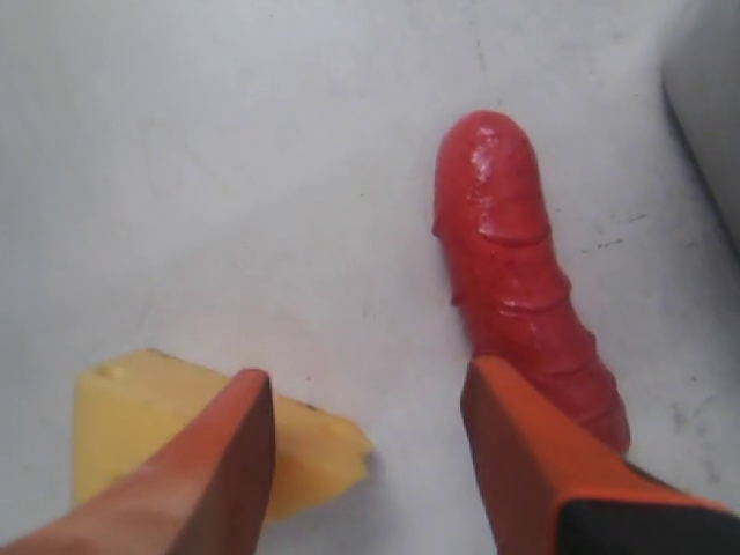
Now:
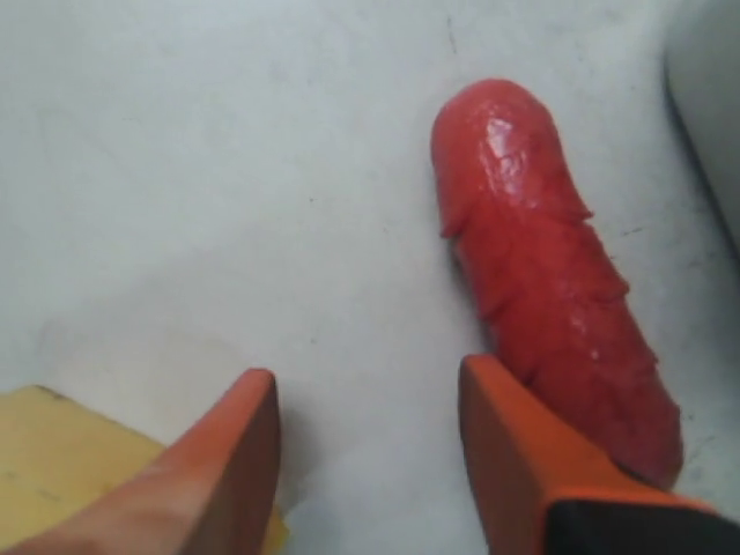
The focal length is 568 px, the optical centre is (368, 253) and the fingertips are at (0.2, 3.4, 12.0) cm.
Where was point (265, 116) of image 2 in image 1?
[323, 125]
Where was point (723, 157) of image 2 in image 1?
[711, 151]
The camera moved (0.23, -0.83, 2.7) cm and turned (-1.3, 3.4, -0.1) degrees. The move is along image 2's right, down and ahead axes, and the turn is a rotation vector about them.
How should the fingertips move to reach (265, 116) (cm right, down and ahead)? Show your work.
Same point in image 1: (323, 125)
Lens distortion: small
Without the rotation = (323, 125) rotated by (1.3, -3.4, 0.1) degrees = (289, 110)
Shift in x = 289 - 265 = 24 px
Pixels from centre = 289 - 368 = -79 px
Depth = (focal length * move right - pixels from centre * move ahead) / shift = (568 * 0.23 - (-79) * 2.7) / 24 = (130.64 - (-213.3)) / 24 = 343.94 / 24 = 14.3 cm
Right of the camera = (x - centre x) * depth / focal length = (265 - 368) * 14.3 / 568 = -2.6 cm
Down from the camera = (y - centre y) * depth / focal length = (116 - 253) * 14.3 / 568 = -3.4 cm
From the fingertips = (right, down, depth) - fingertips = (-2.6, -3.4, 14.3) - (0.2, 3.4, 12.0) = (-2.8, -6.8, 2.3) cm
Would the fingertips close on that exact spot? no
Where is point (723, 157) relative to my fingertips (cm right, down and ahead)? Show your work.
Same point in image 1: (711, 151)
Lens distortion: small
Without the rotation = (711, 151) rotated by (1.3, -3.4, 0.1) degrees = (668, 142)
Shift in x = 668 - 723 = -55 px
Pixels from centre = 668 - 368 = 300 px
Depth = (focal length * move right - pixels from centre * move ahead) / shift = (568 * 0.23 - 300 * 2.7) / (-55) = (130.64 - 810) / (-55) = -679.36 / (-55) = 12.4 cm
Right of the camera = (x - centre x) * depth / focal length = (723 - 368) * 12.4 / 568 = 7.8 cm
Down from the camera = (y - centre y) * depth / focal length = (157 - 253) * 12.4 / 568 = -2.1 cm
From the fingertips = (right, down, depth) - fingertips = (7.8, -2.1, 12.4) - (0.2, 3.4, 12.0) = (7.6, -5.5, 0.4) cm
Would the fingertips close on that exact spot? no
